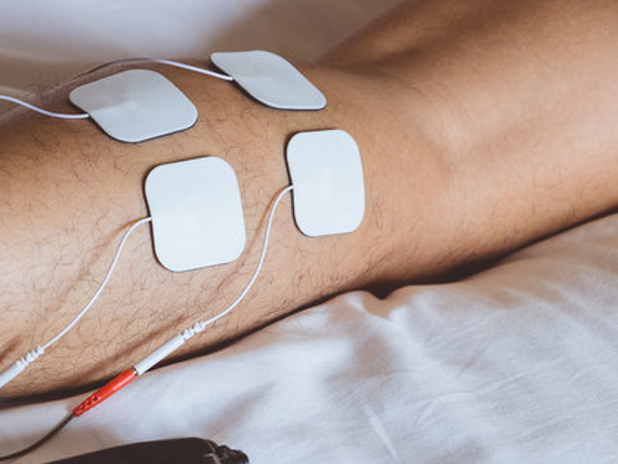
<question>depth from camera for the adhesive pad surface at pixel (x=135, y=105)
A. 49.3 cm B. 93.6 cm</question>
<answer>A. 49.3 cm</answer>
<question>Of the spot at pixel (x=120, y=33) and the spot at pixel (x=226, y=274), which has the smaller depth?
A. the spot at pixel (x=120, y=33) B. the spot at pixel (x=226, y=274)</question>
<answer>B. the spot at pixel (x=226, y=274)</answer>
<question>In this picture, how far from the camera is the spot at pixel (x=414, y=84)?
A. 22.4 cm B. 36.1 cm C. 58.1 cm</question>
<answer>C. 58.1 cm</answer>
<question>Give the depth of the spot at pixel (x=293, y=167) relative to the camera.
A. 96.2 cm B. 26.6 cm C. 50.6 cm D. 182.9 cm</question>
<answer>C. 50.6 cm</answer>
